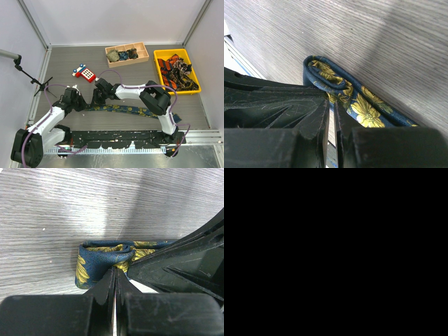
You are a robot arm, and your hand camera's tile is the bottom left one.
(1) In the left-right direction, how far is the small starting coil located at <98, 258> from the fingers, in mm? A rough figure will do.
Solution: left: 13 millimetres
